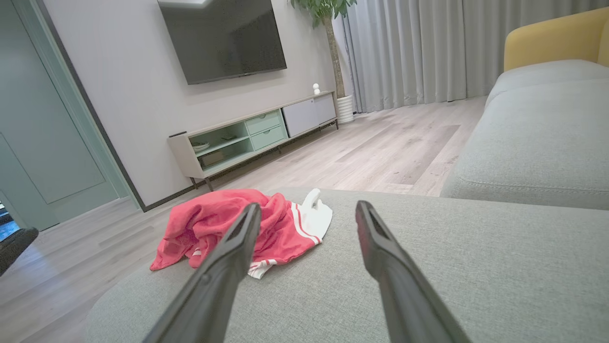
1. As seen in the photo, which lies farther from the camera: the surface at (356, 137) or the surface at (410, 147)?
the surface at (356, 137)
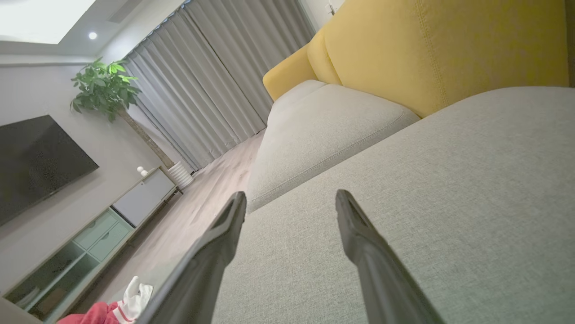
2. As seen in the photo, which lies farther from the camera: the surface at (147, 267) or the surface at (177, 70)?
the surface at (177, 70)
